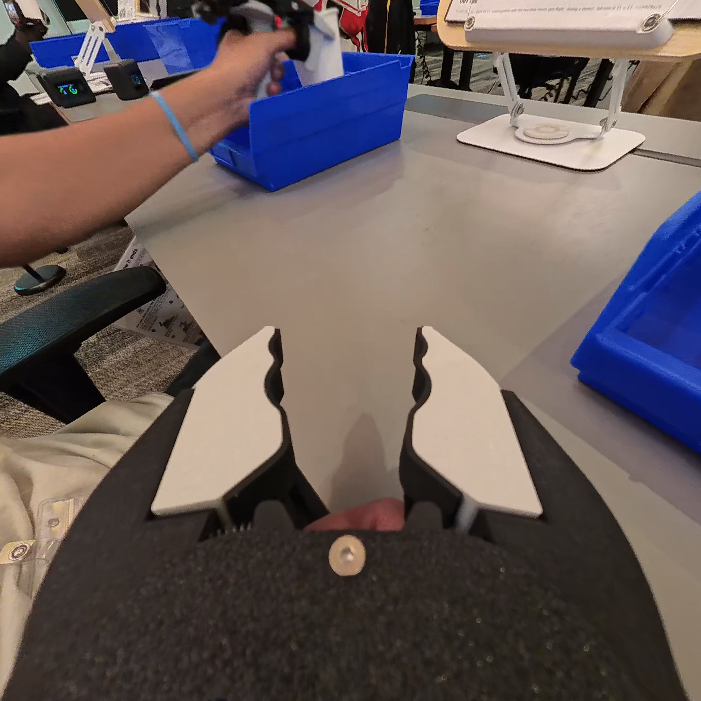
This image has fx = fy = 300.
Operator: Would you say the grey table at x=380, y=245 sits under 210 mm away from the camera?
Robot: No
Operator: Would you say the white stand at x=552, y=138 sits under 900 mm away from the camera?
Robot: Yes
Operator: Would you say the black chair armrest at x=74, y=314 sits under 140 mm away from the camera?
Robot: No
